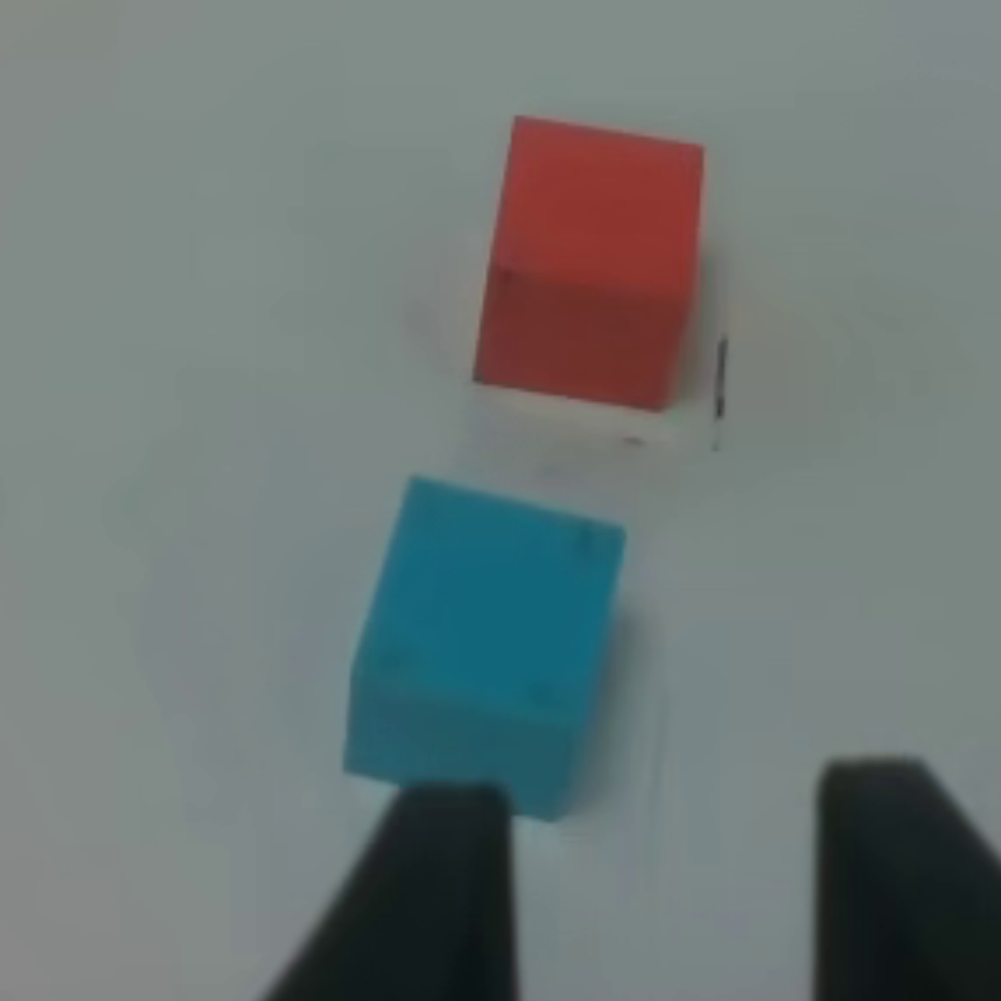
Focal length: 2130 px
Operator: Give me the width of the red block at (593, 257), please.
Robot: approx. 4.0 cm
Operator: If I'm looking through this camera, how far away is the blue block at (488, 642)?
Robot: approx. 35.9 cm
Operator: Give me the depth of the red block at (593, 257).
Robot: approx. 40.7 cm
